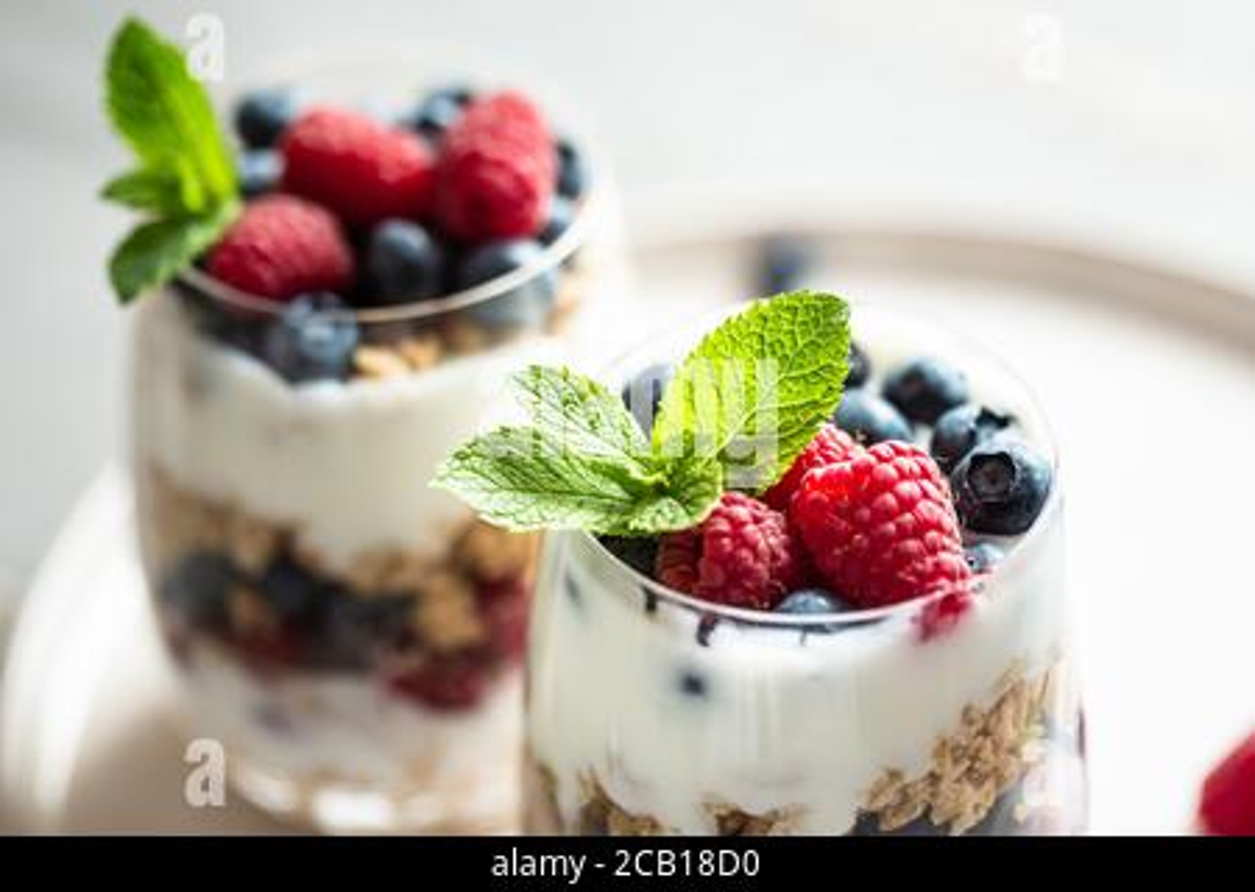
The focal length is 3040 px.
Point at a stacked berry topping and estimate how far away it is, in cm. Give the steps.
Pixel: (338, 204)
Edges: (121, 177), (561, 232)
Apparent size = sqrt((561 - 121)**2 + (232 - 177)**2) = 443 px
Real size ~ 7.2 cm
Distance = focal length * real size / apparent size = 3040 * 7.2 / 443 = 49.4 cm
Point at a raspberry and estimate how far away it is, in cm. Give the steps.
Pixel: (882, 525)
Edges: (804, 478), (966, 581)
Apparent size = sqrt((966 - 804)**2 + (581 - 478)**2) = 192 px
Real size ~ 2.5 cm
Distance = focal length * real size / apparent size = 3040 * 2.5 / 192 = 39.6 cm
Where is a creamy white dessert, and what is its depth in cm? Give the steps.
Pixel: (807, 689)
Edges: (528, 723), (1069, 650)
Apparent size = sqrt((1069 - 528)**2 + (723 - 650)**2) = 546 px
Real size ~ 7.2 cm
Distance = focal length * real size / apparent size = 3040 * 7.2 / 546 = 40.1 cm
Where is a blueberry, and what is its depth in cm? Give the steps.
Pixel: (1002, 486)
Edges: (963, 522), (1038, 452)
Apparent size = sqrt((1038 - 963)**2 + (522 - 452)**2) = 103 px
Real size ~ 1.4 cm
Distance = focal length * real size / apparent size = 3040 * 1.4 / 103 = 41.3 cm
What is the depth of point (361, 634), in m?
0.489
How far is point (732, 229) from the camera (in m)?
0.608
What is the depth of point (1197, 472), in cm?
54.6
